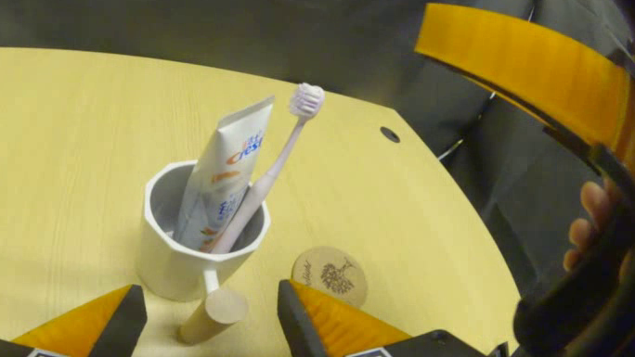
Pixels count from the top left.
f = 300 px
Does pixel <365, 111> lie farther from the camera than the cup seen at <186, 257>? Yes
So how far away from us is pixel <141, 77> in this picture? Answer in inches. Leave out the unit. 16.0
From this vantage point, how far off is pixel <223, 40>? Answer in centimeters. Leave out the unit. 50.9
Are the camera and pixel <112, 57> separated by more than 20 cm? Yes
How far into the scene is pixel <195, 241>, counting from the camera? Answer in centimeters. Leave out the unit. 20.4
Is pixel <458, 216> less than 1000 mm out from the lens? Yes
